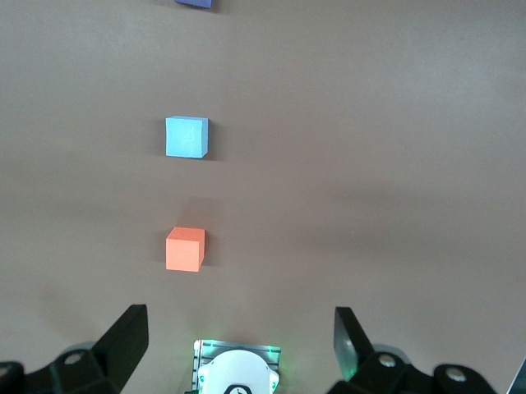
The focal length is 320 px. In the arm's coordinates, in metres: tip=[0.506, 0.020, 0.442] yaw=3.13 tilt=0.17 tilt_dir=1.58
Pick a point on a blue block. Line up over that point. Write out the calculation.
Blue block: at (186, 133)
Where the gripper would land: (255, 163)
Gap right in the picture ≈ -0.109 m
Gap up in the picture ≈ 0.062 m
Picture right, in the arm's axes = (cos(yaw), sin(yaw)) = (cos(3.13), sin(3.13)) = (-1.000, 0.012)
Picture up, in the arm's axes = (-sin(yaw), cos(yaw)) = (-0.012, -1.000)
Move = gap right × picture right + gap up × picture up = -0.109 × (-1.000, 0.012) + 0.062 × (-0.012, -1.000) = (0.108, -0.063) m
New position = tip + move = (0.506, 0.020) + (0.108, -0.063) = (0.614, -0.043) m
Distance to move = √(0.108² + (-0.063)²) = 0.125 m
Lined up before the move (within 0.02 m)? 0.125 ≥ 0.02, so no
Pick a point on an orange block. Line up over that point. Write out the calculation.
Orange block: at (185, 242)
Where the gripper would land: (255, 163)
Gap right in the picture ≈ -0.128 m
Gap up in the picture ≈ -0.133 m
Picture right, in the arm's axes = (cos(yaw), sin(yaw)) = (cos(3.13), sin(3.13)) = (-1.000, 0.012)
Picture up, in the arm's axes = (-sin(yaw), cos(yaw)) = (-0.012, -1.000)
Move = gap right × picture right + gap up × picture up = -0.128 × (-1.000, 0.012) + (-0.133) × (-0.012, -1.000) = (0.130, 0.131) m
New position = tip + move = (0.506, 0.020) + (0.130, 0.131) = (0.636, 0.151) m
Distance to move = √(0.130² + 0.131²) = 0.185 m
Lined up before the move (within 0.02 m)? 0.185 ≥ 0.02, so no
